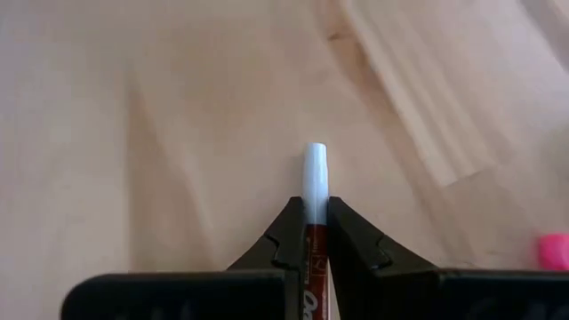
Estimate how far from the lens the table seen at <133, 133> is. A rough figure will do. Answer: 5 inches
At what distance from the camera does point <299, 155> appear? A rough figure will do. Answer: 5 inches
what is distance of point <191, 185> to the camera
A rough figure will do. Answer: 4 inches
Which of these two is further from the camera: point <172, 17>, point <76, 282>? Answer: point <172, 17>
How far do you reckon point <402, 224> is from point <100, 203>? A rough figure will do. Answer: 5 inches
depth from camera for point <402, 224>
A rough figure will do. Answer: 4 inches
